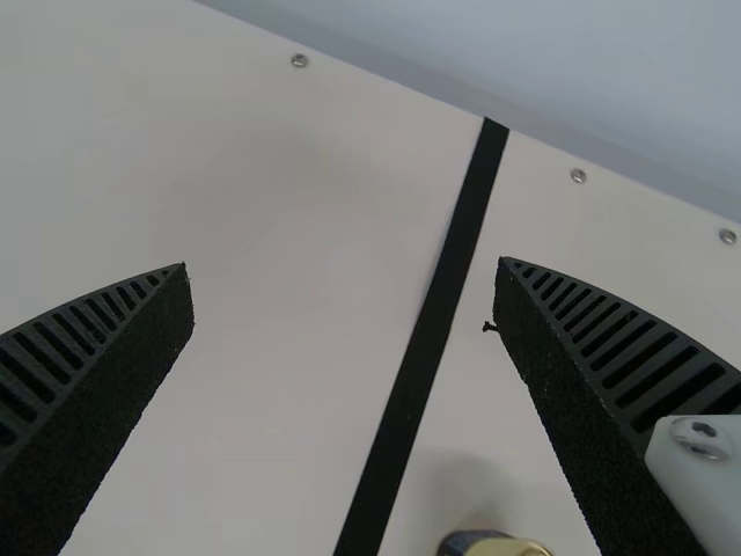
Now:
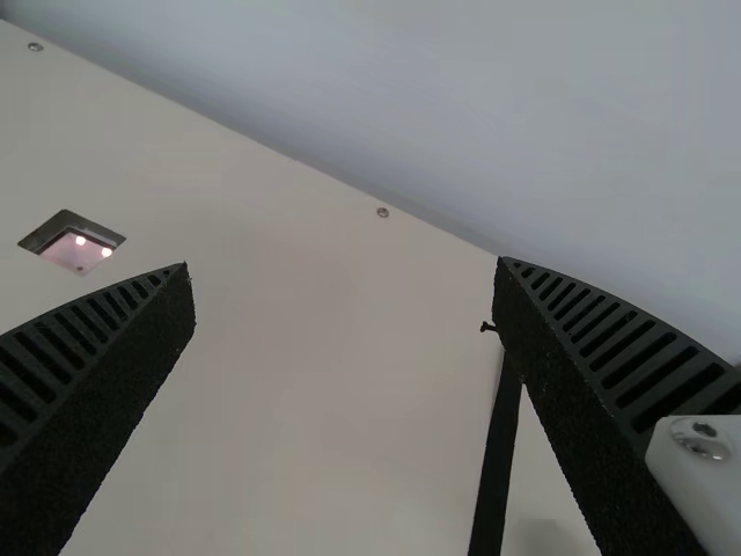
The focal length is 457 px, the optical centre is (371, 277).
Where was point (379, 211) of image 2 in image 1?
[294, 60]
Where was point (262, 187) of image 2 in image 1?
[135, 43]
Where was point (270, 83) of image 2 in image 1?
out of view
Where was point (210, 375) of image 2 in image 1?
[49, 305]
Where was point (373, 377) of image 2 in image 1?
[262, 292]
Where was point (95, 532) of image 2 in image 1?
out of view
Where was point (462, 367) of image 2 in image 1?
[388, 271]
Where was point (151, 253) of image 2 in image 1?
out of view
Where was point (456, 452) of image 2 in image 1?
[364, 382]
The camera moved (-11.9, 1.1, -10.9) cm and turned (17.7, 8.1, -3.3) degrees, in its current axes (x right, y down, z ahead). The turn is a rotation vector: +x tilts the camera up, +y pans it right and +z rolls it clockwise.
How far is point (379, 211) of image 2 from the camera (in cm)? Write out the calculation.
Same point in image 1: (294, 60)
Lens distortion: small
Without the rotation = (294, 60) rotated by (-17.7, -8.1, 3.3) degrees = (244, 206)
Shift in x = 244 - 379 = -135 px
Pixels from centre = 244 - 371 = -127 px
Depth = (focal length × move right - pixels from centre × move ahead) / shift = (457 × (-11.9) - (-127) × (-10.9)) / (-135) = (-5438.3 - 1384.3) / (-135) = -6822.6 / (-135) = 50.5 cm
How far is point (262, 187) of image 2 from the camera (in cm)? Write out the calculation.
Same point in image 1: (135, 43)
Lens distortion: small
Without the rotation = (135, 43) rotated by (-17.7, -8.1, 3.3) degrees = (88, 176)
Shift in x = 88 - 262 = -174 px
Pixels from centre = 88 - 371 = -283 px
Depth = (focal length × move right - pixels from centre × move ahead) / shift = (457 × (-11.9) - (-283) × (-10.9)) / (-174) = (-5438.3 - 3084.7) / (-174) = -8523 / (-174) = 49.0 cm
